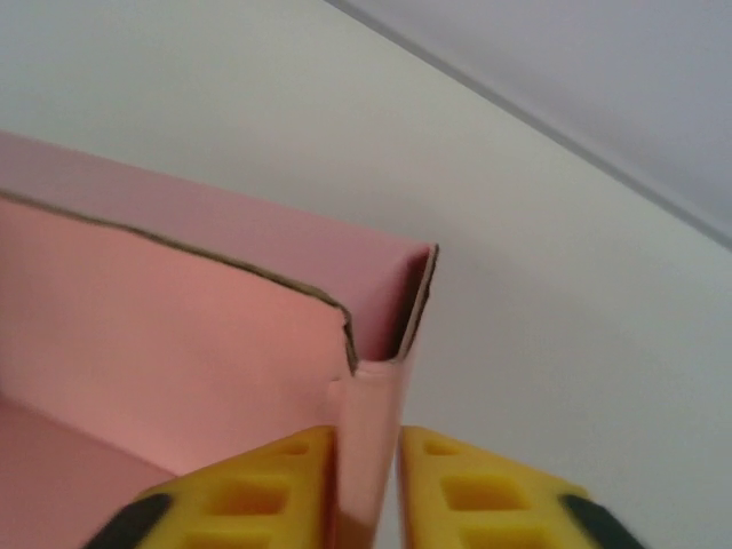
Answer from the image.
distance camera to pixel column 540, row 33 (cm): 41.2
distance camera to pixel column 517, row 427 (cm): 28.1
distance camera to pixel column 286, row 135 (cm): 38.2
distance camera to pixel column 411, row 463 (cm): 7.4
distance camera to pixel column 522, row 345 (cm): 31.0
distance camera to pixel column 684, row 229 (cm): 38.6
